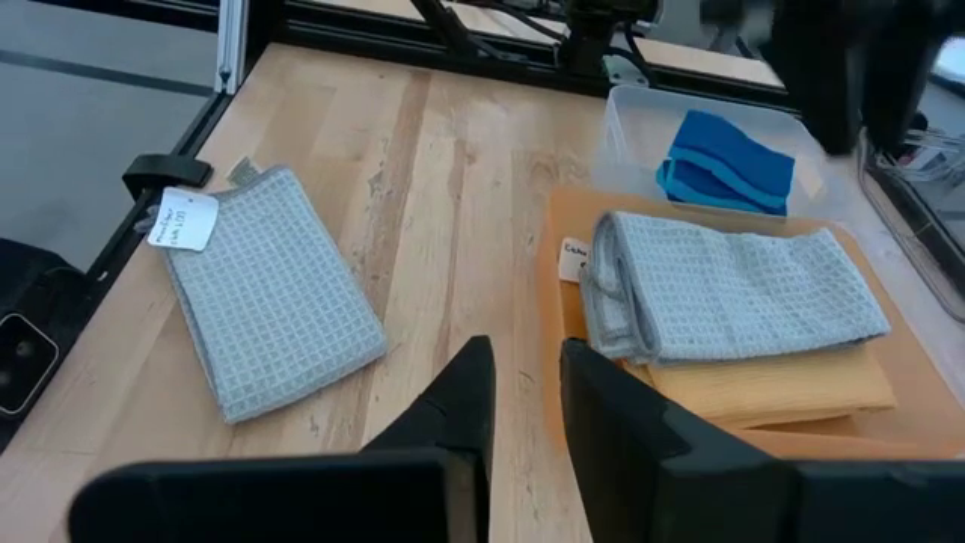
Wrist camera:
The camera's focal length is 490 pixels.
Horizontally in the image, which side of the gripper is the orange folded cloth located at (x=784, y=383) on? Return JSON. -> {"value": "right"}
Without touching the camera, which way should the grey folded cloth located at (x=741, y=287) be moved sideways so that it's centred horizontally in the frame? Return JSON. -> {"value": "left"}
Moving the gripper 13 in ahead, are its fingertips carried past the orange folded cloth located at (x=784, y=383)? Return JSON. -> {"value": true}
